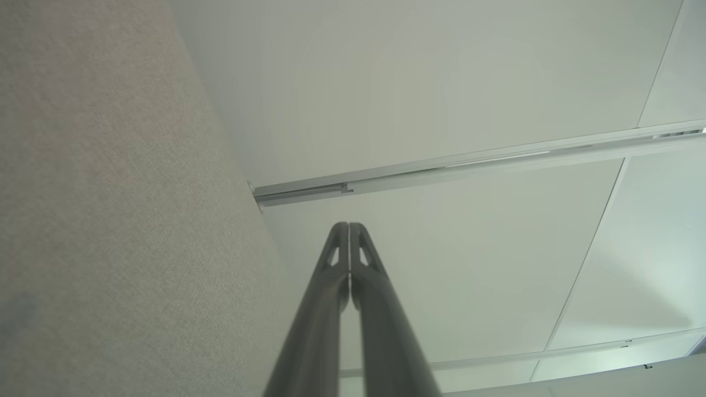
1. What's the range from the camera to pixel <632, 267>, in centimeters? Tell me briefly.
I'd estimate 83 centimeters.
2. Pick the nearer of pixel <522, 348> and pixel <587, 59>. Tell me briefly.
Pixel <587, 59>, by the look of it.
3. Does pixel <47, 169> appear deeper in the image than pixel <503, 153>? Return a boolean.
False
